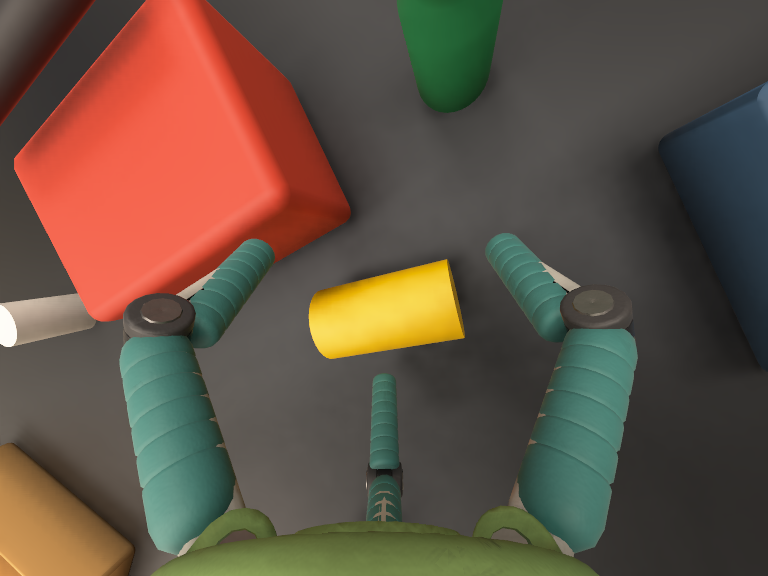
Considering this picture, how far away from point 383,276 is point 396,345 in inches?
1.53

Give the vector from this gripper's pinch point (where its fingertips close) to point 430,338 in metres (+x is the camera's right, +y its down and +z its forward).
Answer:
(0.025, 0.019, 0.011)

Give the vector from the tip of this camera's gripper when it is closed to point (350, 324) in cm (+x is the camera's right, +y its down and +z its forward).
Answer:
(-1.7, 1.2, 1.5)

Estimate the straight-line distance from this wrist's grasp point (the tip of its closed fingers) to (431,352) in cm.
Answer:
7.1

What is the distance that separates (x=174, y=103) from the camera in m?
0.110

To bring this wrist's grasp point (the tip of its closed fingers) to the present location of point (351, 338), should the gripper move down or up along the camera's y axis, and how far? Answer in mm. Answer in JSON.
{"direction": "down", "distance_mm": 20}

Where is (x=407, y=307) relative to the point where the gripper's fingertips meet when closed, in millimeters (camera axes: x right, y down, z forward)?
(13, 3, 6)

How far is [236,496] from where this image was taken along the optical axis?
52 mm

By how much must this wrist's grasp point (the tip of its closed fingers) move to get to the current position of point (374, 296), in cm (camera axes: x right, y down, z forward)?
(-0.4, -0.3, 1.3)

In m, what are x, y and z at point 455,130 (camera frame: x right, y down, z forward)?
(0.041, -0.091, 0.157)

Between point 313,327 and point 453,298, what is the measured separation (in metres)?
0.078

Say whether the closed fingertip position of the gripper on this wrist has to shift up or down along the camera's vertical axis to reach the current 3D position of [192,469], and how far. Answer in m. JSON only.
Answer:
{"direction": "down", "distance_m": 0.026}

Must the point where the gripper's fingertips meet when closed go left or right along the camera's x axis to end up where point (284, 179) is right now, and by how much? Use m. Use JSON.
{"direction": "left", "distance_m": 0.039}

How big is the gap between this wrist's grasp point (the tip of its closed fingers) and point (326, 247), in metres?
0.079

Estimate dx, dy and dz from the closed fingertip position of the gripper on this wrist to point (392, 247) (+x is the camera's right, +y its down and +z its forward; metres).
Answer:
(0.007, -0.034, 0.047)

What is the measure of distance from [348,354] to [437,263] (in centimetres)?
7.2

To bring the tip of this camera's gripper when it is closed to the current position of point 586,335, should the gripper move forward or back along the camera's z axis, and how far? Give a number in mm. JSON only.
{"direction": "back", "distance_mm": 68}

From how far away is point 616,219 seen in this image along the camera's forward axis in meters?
0.144

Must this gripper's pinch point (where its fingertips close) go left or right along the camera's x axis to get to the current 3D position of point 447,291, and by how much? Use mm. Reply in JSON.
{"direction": "right", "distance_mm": 32}

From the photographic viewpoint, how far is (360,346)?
15.0cm
